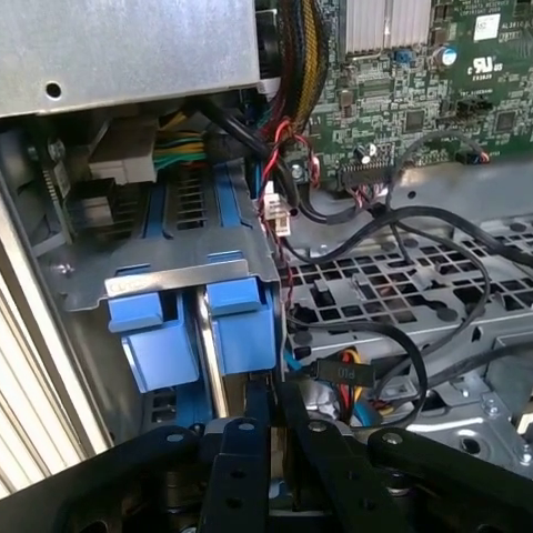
In this image, is the blue bracket at (161, 354) narrower than 1.6 inches? Yes or no? Yes.
The blue bracket at (161, 354) and the motherboard at (499, 71): distance? (in inches) Answer in a sentence. From the blue bracket at (161, 354) to the motherboard at (499, 71) it is 9.7 inches.
